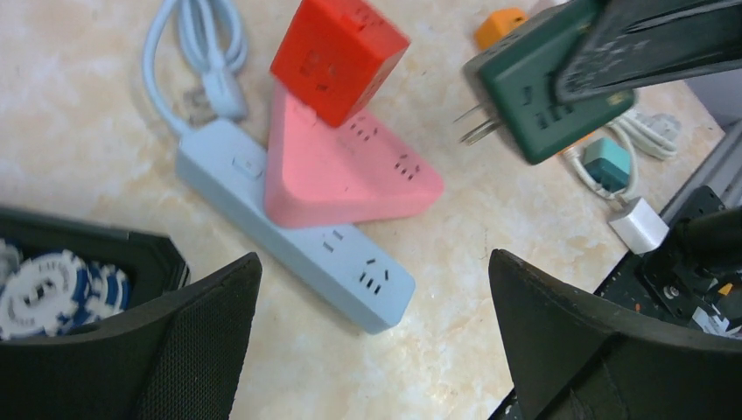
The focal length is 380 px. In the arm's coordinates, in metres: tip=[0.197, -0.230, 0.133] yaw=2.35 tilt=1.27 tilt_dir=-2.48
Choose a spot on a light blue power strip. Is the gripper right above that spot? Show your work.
Light blue power strip: pixel (332, 263)
Spot straight below the gripper: (312, 301)
Error right in the picture ≈ 0.004 m
Error up in the picture ≈ 0.018 m
Picture right, in the arm's axes = (cos(yaw), sin(yaw)) = (cos(2.35), sin(2.35)) = (-0.703, 0.711)
Picture up, in the arm's axes = (-sin(yaw), cos(yaw)) = (-0.711, -0.703)
Move = error right × picture right + error up × picture up = 0.004 × (-0.703, 0.711) + 0.018 × (-0.711, -0.703) = (-0.016, -0.010) m
New position = tip + move = (0.197, -0.230) + (-0.016, -0.010) = (0.181, -0.240) m
Distance to move = √((-0.016)² + (-0.010)²) = 0.019 m
Lined up (within 0.02 m)? 0.019 < 0.02, so yes
